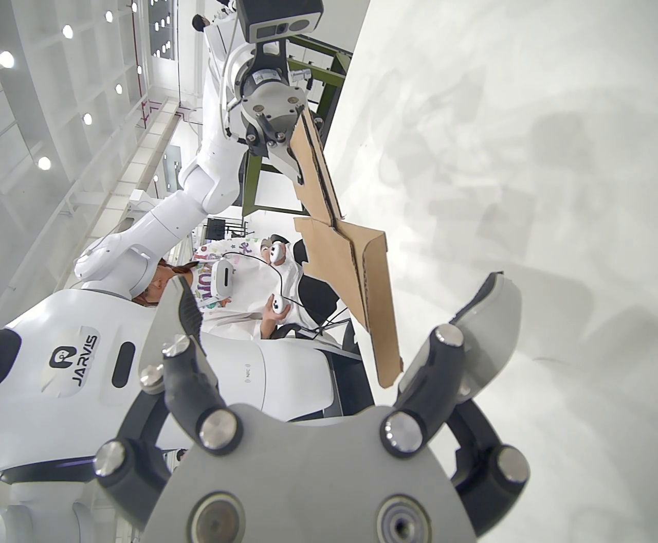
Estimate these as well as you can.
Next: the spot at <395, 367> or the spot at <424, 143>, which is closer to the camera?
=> That would be the spot at <395, 367>.
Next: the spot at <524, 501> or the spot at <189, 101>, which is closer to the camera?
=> That would be the spot at <524, 501>.
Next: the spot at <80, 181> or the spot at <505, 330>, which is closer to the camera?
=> That would be the spot at <505, 330>.
